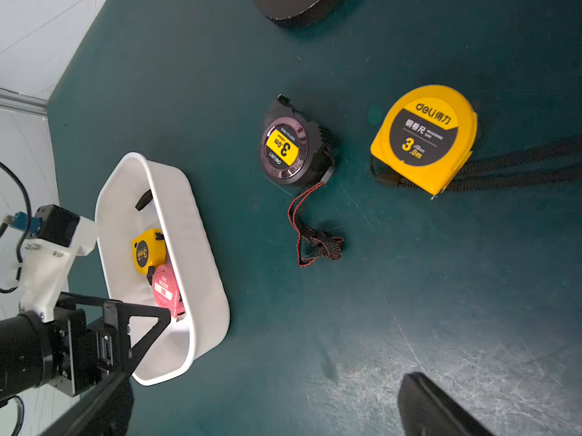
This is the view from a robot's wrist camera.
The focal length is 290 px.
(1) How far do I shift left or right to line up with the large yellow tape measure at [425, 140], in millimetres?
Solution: 109 millimeters right.
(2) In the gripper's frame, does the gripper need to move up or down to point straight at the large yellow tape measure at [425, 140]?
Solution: Up.
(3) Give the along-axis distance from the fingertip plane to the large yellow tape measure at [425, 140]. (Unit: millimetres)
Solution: Approx. 131 millimeters.
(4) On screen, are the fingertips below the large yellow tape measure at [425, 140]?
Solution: Yes.
